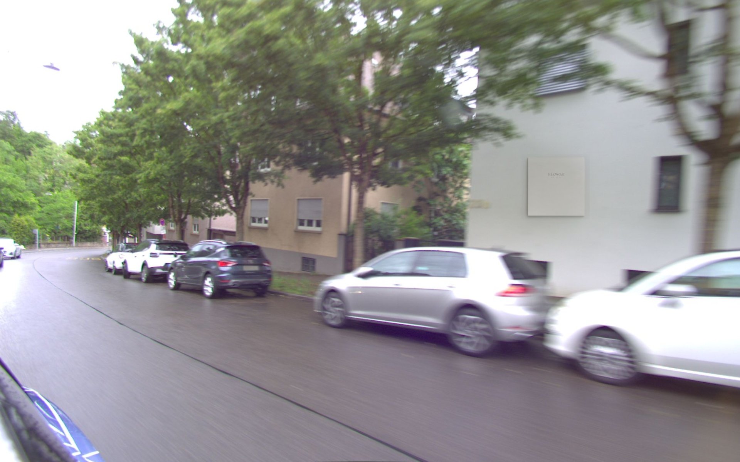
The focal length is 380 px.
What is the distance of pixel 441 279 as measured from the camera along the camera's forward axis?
5.47 m

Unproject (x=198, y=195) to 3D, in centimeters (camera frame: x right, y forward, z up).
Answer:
(-752, 1741, 150)

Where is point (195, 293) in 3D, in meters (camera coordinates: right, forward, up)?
(-5.13, 11.66, -1.87)

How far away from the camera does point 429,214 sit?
68.5 ft

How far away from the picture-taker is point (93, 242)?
7681 cm

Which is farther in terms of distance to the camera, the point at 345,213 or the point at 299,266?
the point at 299,266

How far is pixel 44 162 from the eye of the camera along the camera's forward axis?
80.0 meters

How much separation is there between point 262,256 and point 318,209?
23.4 feet

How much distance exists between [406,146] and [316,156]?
10.2 ft

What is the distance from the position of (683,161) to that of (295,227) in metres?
14.7

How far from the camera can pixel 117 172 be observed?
2020 cm

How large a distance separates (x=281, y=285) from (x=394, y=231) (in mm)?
5146

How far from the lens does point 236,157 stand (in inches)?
555

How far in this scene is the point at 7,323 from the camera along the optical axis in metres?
6.91

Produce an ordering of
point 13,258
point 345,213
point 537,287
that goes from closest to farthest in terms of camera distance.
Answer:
point 537,287, point 345,213, point 13,258

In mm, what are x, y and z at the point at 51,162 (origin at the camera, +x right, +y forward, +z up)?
(-64511, 79330, 13525)

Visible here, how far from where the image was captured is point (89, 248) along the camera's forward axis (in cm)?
7553

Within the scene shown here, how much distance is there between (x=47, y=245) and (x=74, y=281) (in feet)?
208

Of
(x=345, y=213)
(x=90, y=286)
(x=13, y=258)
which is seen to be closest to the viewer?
(x=90, y=286)

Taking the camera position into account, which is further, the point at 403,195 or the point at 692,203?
the point at 403,195

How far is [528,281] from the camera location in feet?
16.5

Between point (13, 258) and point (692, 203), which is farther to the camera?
point (13, 258)

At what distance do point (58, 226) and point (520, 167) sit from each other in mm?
85774
